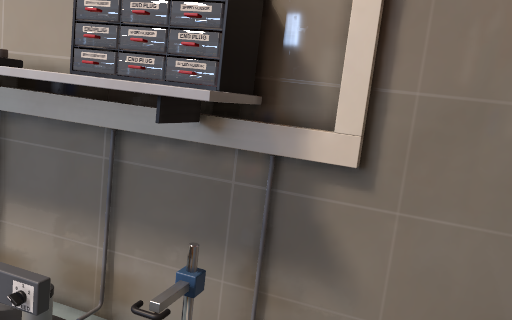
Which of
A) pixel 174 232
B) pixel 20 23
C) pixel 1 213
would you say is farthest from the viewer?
pixel 1 213

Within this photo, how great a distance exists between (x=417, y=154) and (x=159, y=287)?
762 millimetres

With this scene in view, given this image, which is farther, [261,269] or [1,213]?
[1,213]

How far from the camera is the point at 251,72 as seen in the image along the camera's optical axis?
102.7cm

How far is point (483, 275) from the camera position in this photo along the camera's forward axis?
3.052 feet

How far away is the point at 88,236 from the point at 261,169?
1.900 ft

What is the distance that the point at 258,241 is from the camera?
110.3 cm

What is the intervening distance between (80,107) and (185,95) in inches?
20.45

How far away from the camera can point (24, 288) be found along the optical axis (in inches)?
40.65

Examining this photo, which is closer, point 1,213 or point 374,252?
point 374,252

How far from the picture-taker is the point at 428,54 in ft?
3.039

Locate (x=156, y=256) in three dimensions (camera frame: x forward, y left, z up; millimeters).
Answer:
(1214, 273, -265)

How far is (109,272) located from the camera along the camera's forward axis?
50.23 inches

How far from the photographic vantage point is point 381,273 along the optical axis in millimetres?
1004

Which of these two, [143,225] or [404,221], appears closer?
[404,221]

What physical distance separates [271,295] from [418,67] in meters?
0.638

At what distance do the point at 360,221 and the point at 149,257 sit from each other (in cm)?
58.8

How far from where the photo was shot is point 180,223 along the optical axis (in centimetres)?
117.7

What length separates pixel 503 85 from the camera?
0.884 m

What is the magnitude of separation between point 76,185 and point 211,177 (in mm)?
439

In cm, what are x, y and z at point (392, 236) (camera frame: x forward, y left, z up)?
(98.8, -30.5, -17.1)

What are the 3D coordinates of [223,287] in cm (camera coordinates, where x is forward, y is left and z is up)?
(115.0, 8.5, -33.2)

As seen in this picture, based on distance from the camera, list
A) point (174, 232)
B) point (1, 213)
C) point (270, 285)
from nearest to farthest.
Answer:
point (270, 285) → point (174, 232) → point (1, 213)
